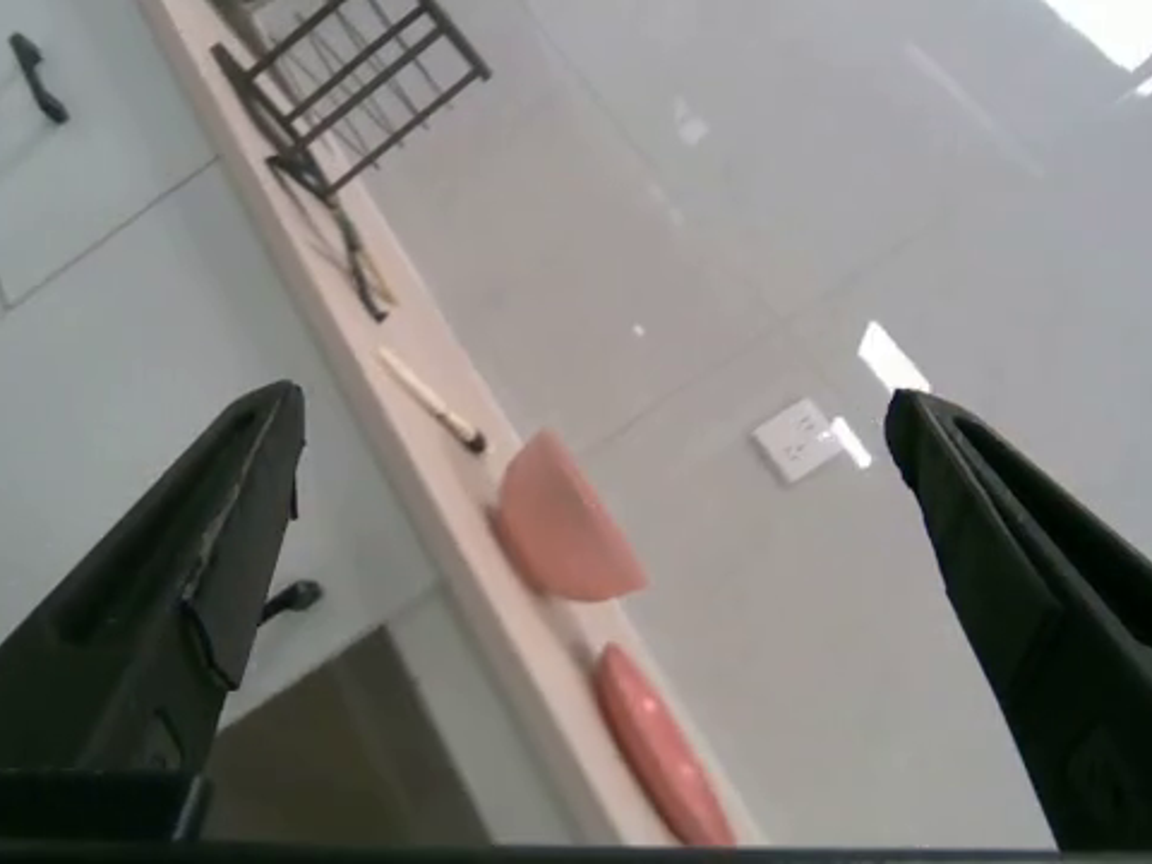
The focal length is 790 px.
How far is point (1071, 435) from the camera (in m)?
0.96
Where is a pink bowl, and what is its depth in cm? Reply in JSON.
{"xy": [562, 541], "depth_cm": 55.9}
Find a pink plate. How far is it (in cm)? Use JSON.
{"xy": [654, 745], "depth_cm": 52.5}
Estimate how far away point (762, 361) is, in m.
1.09
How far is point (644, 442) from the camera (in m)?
1.10
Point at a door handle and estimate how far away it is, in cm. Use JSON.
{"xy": [25, 49], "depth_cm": 71.9}
